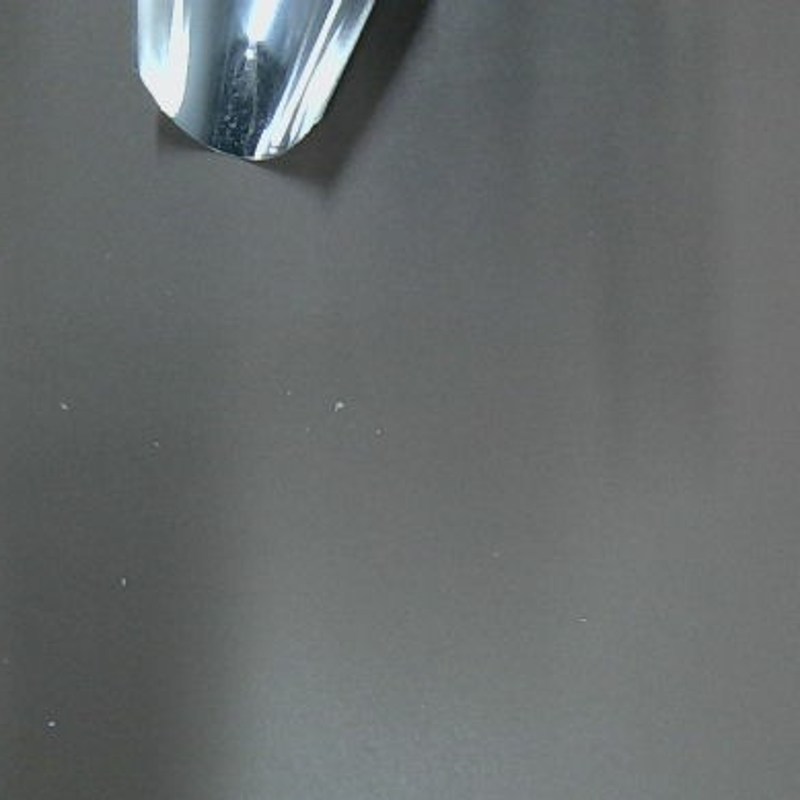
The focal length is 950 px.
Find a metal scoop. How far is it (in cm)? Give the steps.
Pixel: (251, 70)
Opposite edges: (140, 81), (340, 81)
Size in pixels = 340 - 140 = 200 px
Real size ≈ 7.2 cm
Distance = focal length · real size / size in pixels = 950 · 7.2 / 200 = 34.2 cm
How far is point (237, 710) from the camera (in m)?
0.356
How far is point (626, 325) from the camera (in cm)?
35.4
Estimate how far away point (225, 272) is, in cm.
35.5
